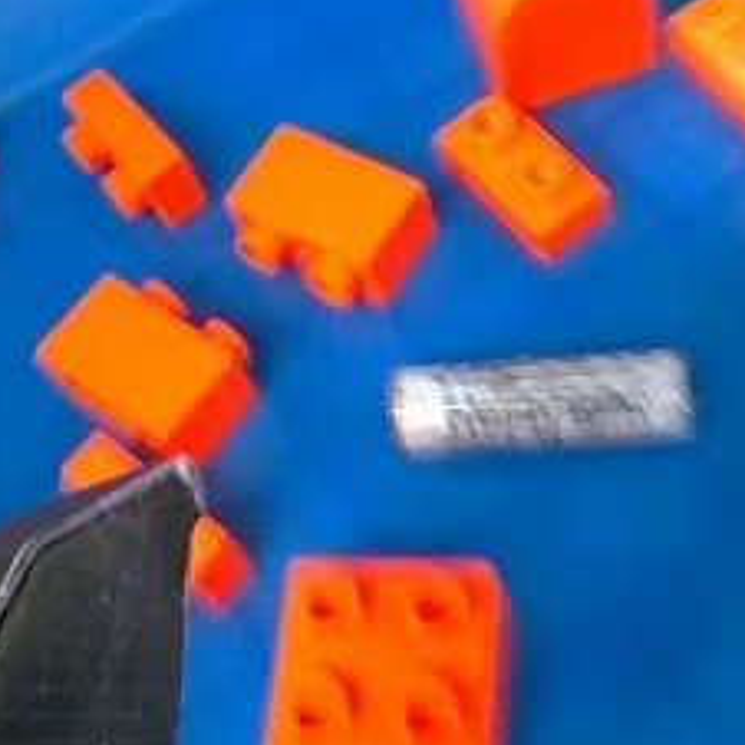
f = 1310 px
Quick check: width of the battery at column 611, row 400?

1.4cm.

I'd like the distance from the camera to the battery at column 611, row 400.
(a) 20.6cm
(b) 54.8cm
(c) 33.6cm

a

Let me know the length of the battery at column 611, row 400.
(a) 2.7cm
(b) 1.6cm
(c) 4.8cm

c

